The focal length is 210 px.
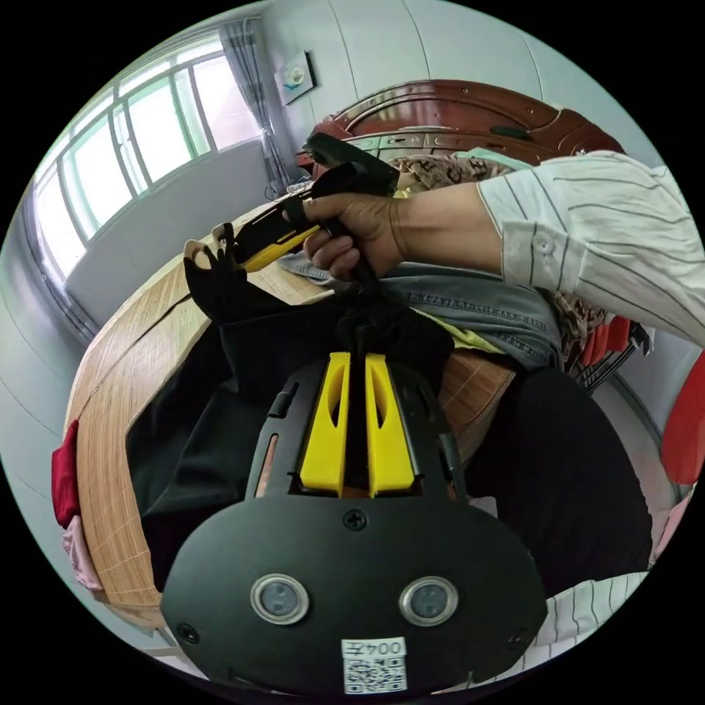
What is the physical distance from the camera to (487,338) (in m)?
0.267

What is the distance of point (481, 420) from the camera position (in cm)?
22.6

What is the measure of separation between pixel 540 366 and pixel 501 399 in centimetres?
8.2

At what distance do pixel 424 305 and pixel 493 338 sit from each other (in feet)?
0.384

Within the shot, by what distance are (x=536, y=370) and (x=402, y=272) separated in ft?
0.853

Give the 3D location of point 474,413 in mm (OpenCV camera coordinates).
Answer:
(150, 67, 231)

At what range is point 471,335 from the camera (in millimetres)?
277

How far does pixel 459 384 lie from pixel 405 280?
181mm

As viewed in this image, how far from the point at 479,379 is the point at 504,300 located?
0.429 ft

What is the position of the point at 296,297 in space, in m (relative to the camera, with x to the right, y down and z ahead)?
(-0.140, -0.148, 0.471)

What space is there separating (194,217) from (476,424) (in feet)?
11.399

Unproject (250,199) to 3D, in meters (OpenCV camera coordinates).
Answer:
(-1.482, -2.254, 2.185)

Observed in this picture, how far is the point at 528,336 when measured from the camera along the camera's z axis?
240 mm

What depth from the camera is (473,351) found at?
28.0 centimetres

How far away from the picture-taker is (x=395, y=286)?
32.5 centimetres

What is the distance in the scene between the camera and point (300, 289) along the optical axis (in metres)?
0.480

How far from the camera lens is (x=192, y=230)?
6.493 ft

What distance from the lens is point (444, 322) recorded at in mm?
298
